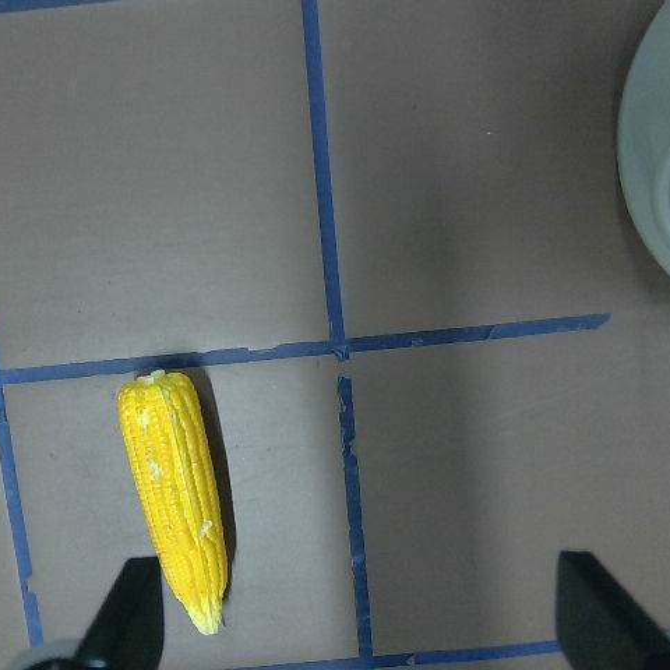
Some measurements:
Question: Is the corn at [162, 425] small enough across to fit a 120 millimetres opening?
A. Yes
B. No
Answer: A.

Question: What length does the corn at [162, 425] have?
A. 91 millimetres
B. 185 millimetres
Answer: B.

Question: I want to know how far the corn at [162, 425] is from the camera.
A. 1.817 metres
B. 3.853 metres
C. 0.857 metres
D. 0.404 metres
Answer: D.

